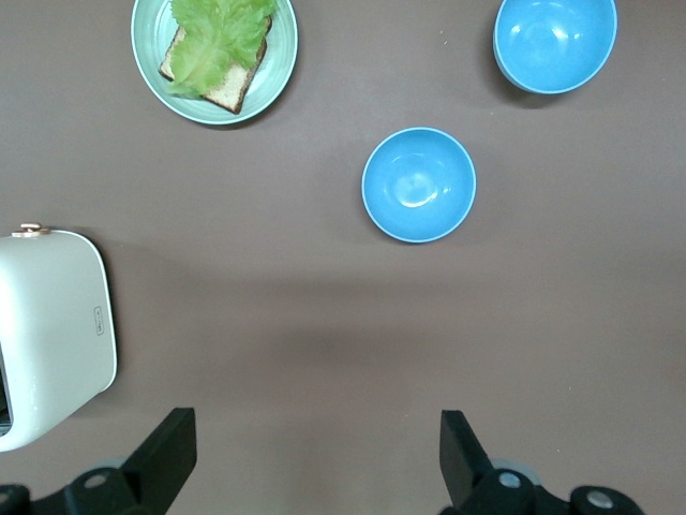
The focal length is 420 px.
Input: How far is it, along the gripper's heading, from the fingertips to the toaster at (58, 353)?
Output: 28.8cm
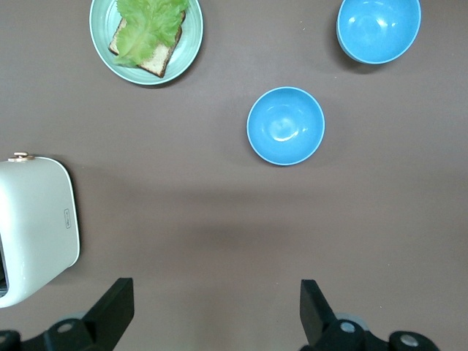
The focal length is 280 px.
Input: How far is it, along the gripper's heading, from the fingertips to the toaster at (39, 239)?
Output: 28.8cm
